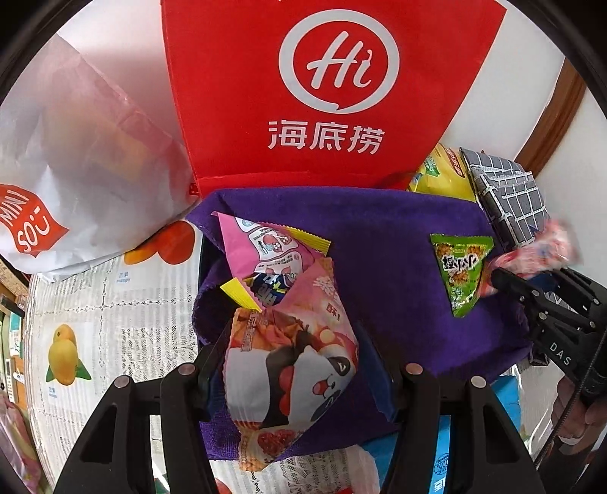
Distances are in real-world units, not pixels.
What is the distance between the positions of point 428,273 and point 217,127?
237mm

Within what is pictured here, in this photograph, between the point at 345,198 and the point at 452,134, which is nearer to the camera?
the point at 345,198

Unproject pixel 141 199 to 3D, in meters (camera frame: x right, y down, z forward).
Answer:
(-0.137, -0.055, 0.162)

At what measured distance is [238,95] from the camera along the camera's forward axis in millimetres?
123

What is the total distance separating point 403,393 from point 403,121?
191mm

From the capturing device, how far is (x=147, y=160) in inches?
6.01

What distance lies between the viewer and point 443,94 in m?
0.124

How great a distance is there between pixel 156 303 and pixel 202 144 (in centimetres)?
14.0

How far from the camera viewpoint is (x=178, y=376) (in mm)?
68

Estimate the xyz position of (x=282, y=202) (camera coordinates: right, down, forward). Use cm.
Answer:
(-1.5, -5.6, 20.8)

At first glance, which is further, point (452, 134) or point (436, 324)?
point (452, 134)

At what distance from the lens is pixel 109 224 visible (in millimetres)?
145

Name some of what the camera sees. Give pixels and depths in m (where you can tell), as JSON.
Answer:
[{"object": "purple towel", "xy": [386, 246], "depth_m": 0.225}, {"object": "white Miniso bag", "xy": [76, 159]}, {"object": "panda-print snack packet", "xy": [292, 365], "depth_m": 0.077}, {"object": "small green triangular packet", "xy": [461, 271], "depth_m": 0.192}, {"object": "red Hi paper bag", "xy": [327, 91], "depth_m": 0.130}]

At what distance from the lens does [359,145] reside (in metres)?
0.175

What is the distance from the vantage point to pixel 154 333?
164mm

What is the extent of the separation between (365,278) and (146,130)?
0.240m

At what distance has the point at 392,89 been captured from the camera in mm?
127

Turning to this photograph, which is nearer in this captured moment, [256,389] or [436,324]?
[256,389]
